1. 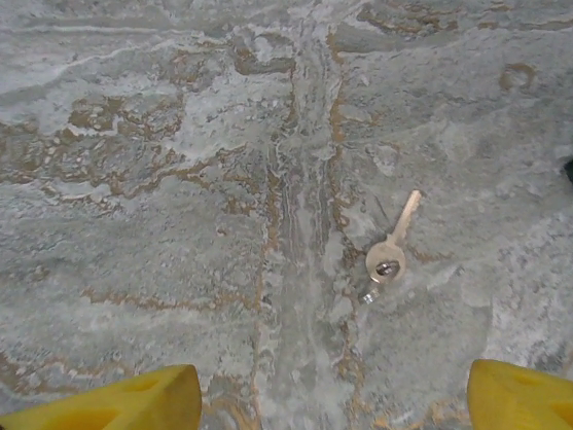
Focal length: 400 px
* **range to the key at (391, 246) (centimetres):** 16.0
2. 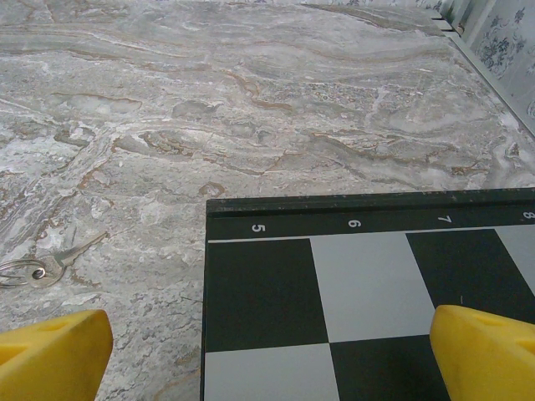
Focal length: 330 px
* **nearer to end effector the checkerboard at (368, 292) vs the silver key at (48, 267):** checkerboard
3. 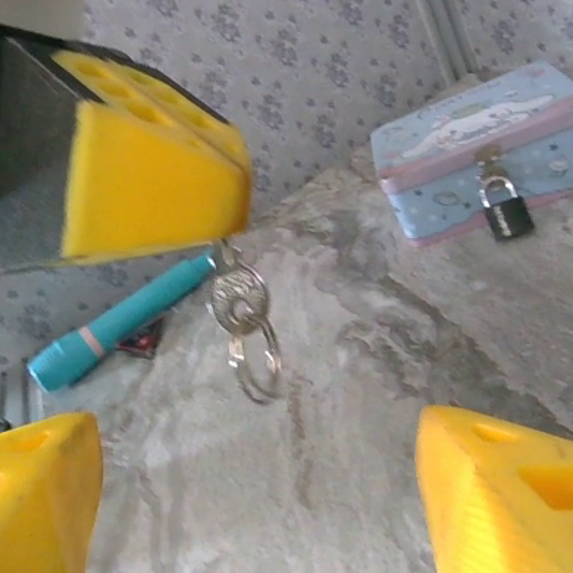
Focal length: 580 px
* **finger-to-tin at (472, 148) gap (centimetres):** 40.7
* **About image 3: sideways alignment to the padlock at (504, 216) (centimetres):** 19.7 right
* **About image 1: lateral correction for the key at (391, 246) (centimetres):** 2.3 right
